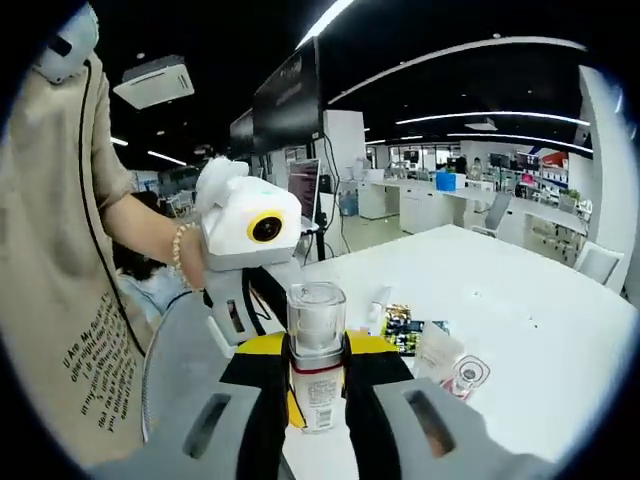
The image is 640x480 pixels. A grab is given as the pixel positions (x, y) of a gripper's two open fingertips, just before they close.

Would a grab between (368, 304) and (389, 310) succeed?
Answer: Yes

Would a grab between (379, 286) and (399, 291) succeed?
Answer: No

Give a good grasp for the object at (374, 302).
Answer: [[374, 295], [390, 309]]

